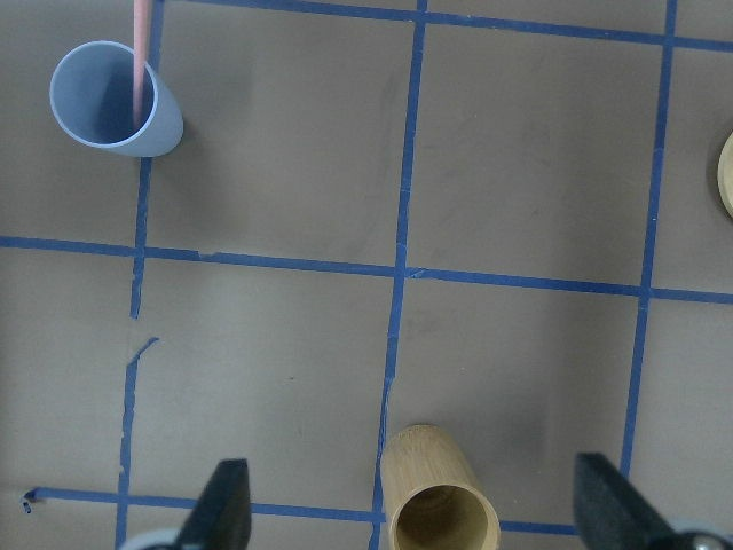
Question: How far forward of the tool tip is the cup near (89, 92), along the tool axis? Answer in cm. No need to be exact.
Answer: 29 cm.

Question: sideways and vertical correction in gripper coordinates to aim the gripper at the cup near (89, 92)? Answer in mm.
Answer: Left 239 mm and up 181 mm.

